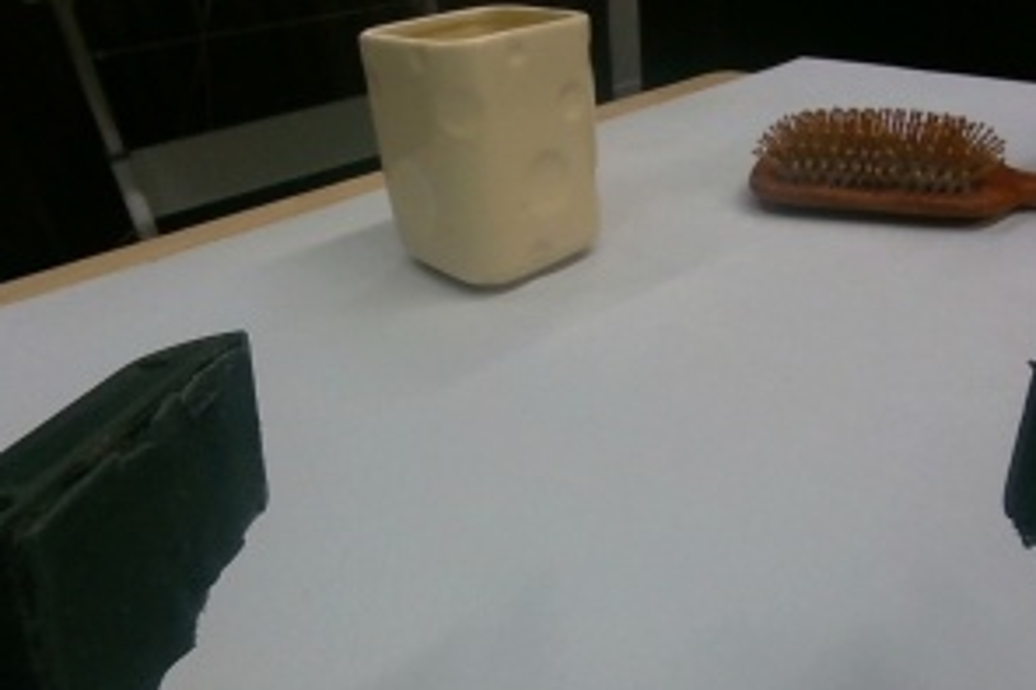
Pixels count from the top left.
In reality, the cup is 9.6 cm wide.
From the viewpoint of this photo, the hairbrush is 37.0 cm away.
The depth of the cup is 29.9 cm.
